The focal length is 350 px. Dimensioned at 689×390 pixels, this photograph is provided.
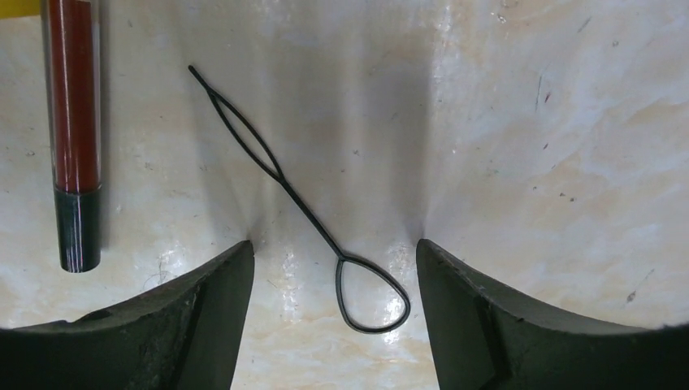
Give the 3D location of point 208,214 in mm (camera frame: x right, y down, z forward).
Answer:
(-55, 7, 141)

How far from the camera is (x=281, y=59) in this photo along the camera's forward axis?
11.2cm

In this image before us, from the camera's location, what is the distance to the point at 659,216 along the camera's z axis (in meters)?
0.15

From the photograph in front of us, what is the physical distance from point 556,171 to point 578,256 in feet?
0.16

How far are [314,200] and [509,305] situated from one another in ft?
0.27

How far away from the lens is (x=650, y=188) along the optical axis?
141 mm

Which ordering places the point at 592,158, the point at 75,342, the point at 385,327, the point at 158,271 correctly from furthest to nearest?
the point at 385,327, the point at 158,271, the point at 592,158, the point at 75,342

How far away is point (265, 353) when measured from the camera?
0.618 ft

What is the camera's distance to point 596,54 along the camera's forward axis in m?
0.11

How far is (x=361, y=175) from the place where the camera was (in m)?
0.13

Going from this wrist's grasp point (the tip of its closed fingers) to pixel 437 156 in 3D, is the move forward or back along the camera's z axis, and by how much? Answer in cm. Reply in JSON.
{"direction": "back", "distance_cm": 1.8}

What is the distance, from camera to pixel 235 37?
108 mm

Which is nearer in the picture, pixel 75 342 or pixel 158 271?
pixel 75 342

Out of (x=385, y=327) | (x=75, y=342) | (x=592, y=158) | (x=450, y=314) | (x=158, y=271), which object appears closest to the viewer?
(x=75, y=342)

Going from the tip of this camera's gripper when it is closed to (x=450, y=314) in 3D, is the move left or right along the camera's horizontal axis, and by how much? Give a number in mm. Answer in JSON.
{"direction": "right", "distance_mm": 35}

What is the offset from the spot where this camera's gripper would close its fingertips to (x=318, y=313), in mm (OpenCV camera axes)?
(-9, 37, 24)

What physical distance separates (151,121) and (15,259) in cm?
9.7

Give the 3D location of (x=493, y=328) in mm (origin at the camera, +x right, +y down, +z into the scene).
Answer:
(32, 28, 75)

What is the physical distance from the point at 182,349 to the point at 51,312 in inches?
5.37

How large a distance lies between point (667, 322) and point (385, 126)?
0.624 ft

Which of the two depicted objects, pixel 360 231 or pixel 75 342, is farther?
pixel 360 231

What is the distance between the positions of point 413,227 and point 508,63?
2.75 inches

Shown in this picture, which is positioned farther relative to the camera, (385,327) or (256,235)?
(385,327)

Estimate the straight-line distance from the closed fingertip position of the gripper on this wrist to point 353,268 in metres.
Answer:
0.02

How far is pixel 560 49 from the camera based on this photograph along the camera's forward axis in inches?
4.44

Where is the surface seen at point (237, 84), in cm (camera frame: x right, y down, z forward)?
(-3.5, -3.7, 11.6)

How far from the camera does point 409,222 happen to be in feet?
0.48
